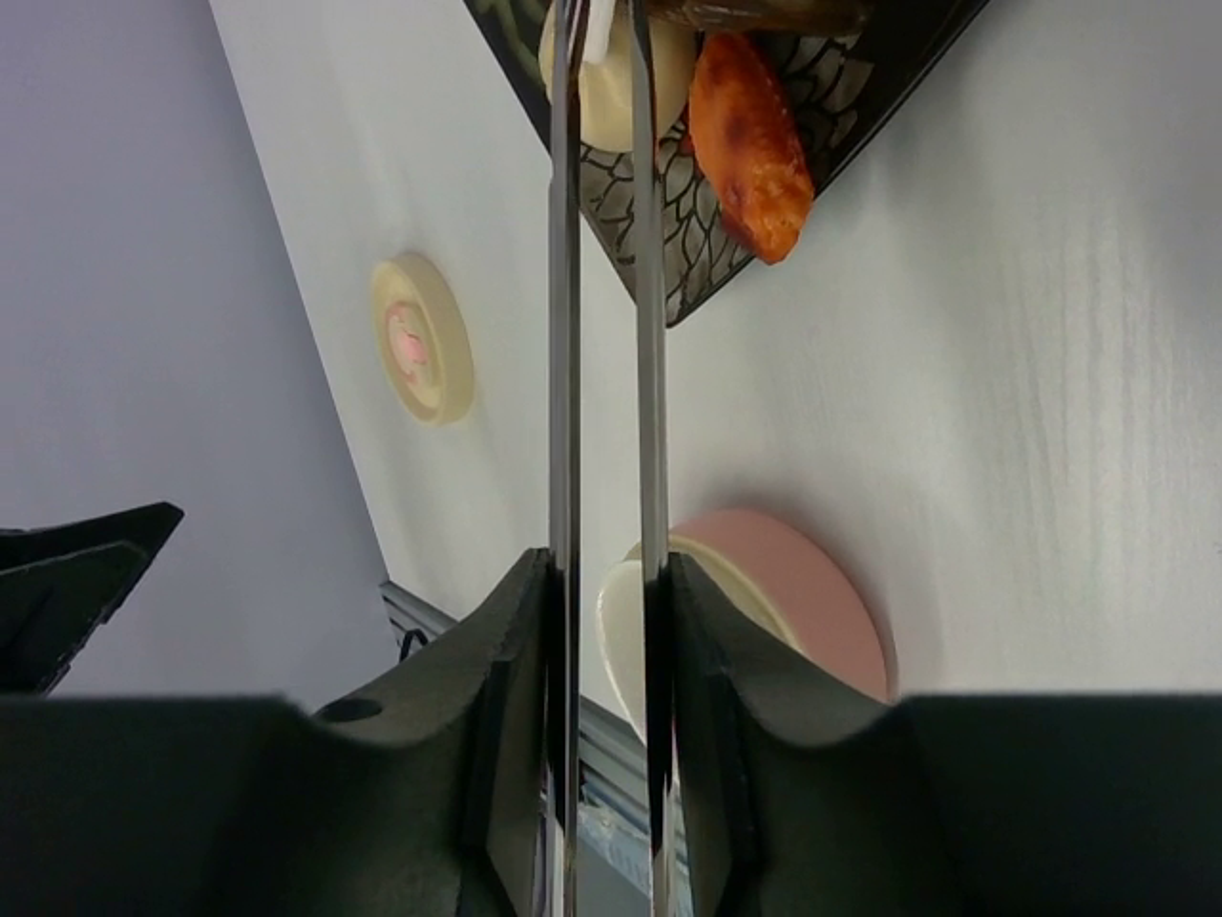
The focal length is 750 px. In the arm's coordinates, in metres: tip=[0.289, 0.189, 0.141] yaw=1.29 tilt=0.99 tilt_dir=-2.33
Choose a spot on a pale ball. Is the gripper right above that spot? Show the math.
Pale ball: at (611, 86)
Where the gripper would land: (966, 408)
Gap right in the picture ≈ -0.111 m
Gap up in the picture ≈ 0.085 m
Picture right, in the arm's axes = (cos(yaw), sin(yaw)) = (cos(1.29), sin(1.29)) = (0.277, 0.961)
Picture up, in the arm's axes = (-sin(yaw), cos(yaw)) = (-0.961, 0.277)
Move = gap right · picture right + gap up · picture up = -0.111 · (0.277, 0.961) + 0.085 · (-0.961, 0.277) = (-0.112, -0.083) m
Target = tip + move = (0.289, 0.189) + (-0.112, -0.083) = (0.177, 0.106) m
Length of the move = √((-0.112)² + (-0.083)²) = 0.139 m
Lined up (within 0.02 m)? 0.139 ≥ 0.02, so no
